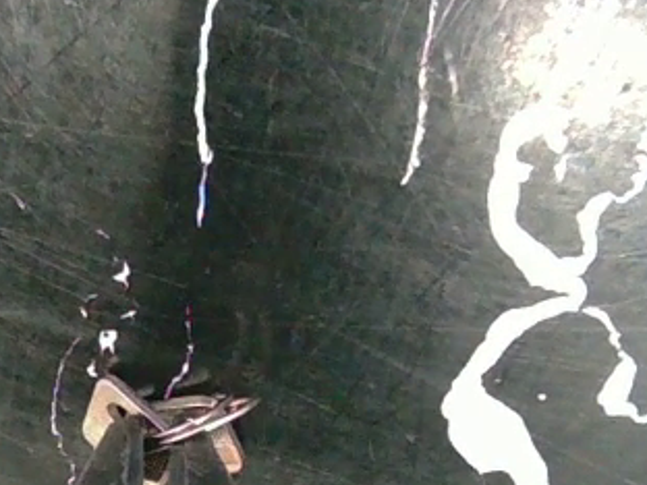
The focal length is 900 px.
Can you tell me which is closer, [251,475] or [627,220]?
[627,220]

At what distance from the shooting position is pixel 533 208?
12.9cm

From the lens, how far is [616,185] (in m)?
0.127

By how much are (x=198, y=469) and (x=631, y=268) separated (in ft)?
0.217

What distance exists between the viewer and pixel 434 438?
15.1 centimetres

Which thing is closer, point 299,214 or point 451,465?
point 299,214

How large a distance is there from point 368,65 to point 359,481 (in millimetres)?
73

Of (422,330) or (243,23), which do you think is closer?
(243,23)

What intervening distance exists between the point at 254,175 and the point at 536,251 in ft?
0.134

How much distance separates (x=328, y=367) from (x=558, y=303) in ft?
0.116

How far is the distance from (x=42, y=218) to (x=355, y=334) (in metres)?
0.051

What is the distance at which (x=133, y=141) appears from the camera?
12.6cm

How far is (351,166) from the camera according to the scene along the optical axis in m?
0.127

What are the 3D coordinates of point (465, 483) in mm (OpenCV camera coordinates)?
(24, 41, 155)

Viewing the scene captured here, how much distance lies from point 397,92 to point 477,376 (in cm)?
4.8

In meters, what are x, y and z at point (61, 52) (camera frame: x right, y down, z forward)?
(-0.035, -0.026, 0.120)

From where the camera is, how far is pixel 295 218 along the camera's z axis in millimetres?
131

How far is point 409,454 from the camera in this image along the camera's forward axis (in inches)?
6.01

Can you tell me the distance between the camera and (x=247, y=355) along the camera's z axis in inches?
5.66

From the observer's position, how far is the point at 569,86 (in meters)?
0.121

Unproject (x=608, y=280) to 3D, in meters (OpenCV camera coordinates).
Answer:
(0.039, 0.006, 0.134)
